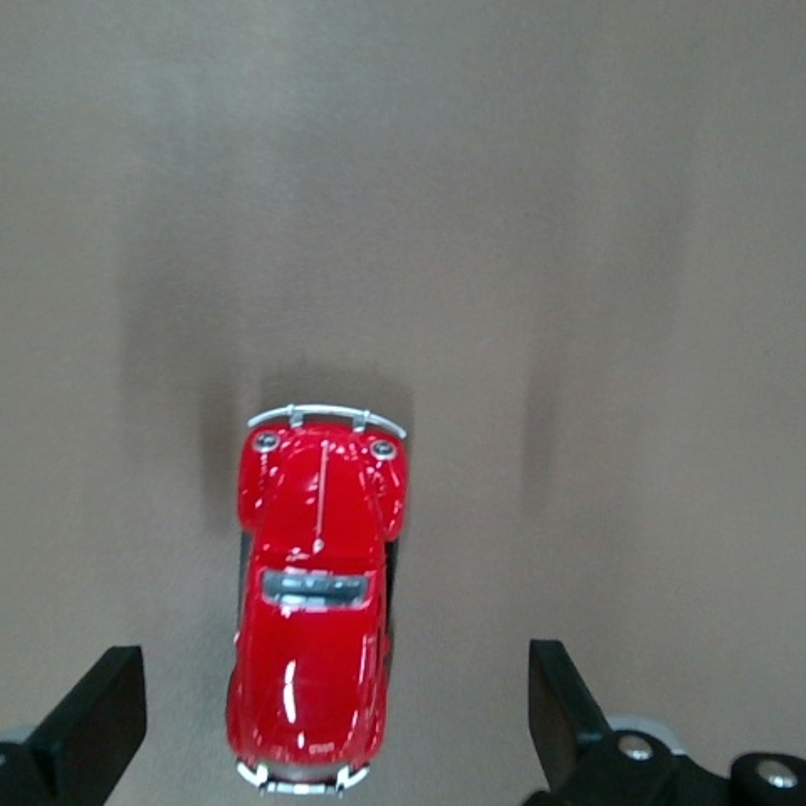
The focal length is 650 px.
The glossy red car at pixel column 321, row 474 lies roughly 4.6 cm from the fingertips.
